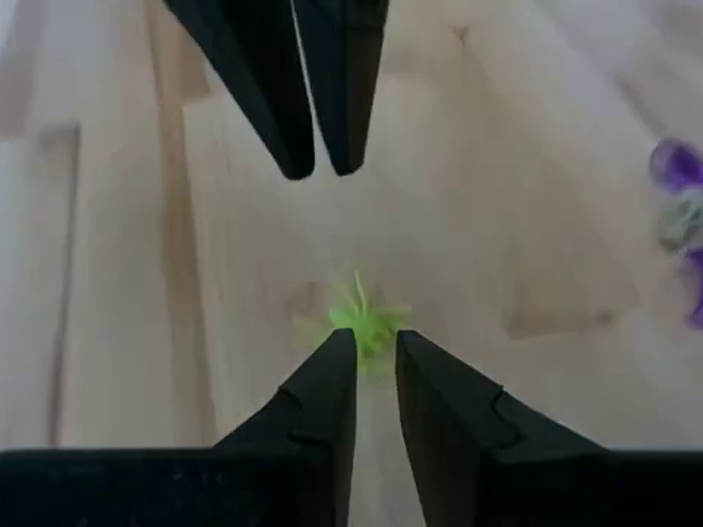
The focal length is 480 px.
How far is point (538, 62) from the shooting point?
8.42 inches

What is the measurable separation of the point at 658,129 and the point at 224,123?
173 mm

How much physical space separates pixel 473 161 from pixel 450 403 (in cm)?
12.8

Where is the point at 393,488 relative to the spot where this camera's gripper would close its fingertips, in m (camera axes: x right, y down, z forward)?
(0.004, 0.036, 0.009)

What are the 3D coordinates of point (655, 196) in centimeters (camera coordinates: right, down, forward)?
(10.6, -2.3, 16.9)

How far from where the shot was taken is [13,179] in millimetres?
182

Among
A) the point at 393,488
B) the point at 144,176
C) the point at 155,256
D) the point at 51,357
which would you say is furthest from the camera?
the point at 144,176

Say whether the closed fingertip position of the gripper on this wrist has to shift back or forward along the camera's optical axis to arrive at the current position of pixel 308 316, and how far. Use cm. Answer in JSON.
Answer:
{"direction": "forward", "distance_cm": 3.6}

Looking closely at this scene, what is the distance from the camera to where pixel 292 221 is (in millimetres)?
167

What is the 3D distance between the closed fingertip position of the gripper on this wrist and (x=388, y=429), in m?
0.030

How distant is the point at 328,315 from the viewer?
146mm

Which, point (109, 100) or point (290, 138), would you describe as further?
point (109, 100)

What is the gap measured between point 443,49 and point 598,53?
69 mm

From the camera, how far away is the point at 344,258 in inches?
6.21

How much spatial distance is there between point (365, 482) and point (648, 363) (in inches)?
3.39

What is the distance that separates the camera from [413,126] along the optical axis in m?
0.193

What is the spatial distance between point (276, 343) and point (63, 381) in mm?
63

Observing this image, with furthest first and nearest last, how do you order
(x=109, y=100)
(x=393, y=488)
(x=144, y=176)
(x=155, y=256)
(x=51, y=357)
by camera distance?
(x=109, y=100) > (x=144, y=176) > (x=155, y=256) > (x=51, y=357) > (x=393, y=488)

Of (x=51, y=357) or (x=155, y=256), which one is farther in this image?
(x=155, y=256)

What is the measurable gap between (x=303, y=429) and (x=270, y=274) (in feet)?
0.319

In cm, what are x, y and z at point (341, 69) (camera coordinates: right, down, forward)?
(-0.2, -4.5, 10.9)

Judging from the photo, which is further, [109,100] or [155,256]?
[109,100]

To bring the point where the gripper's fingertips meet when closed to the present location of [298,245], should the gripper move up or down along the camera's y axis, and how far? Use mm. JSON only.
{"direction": "up", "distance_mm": 26}

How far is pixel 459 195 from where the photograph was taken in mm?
172

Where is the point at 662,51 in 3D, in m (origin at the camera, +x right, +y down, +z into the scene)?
(0.139, -0.094, 0.216)

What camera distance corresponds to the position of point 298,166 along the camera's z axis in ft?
0.426

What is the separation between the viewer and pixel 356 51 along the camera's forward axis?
11.0cm
